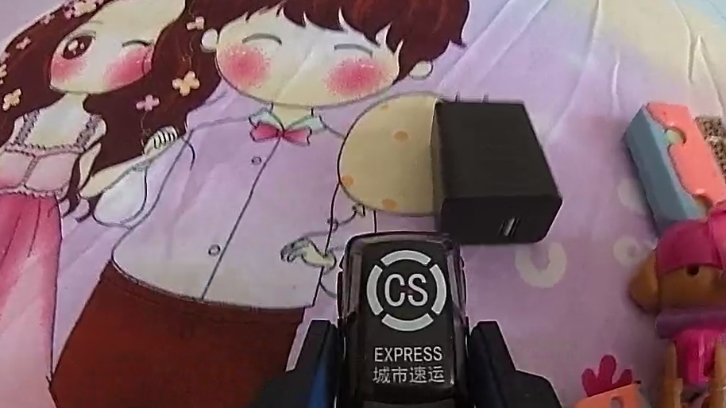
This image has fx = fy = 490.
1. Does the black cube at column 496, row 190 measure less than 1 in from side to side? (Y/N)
N
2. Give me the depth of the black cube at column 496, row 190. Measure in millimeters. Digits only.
160
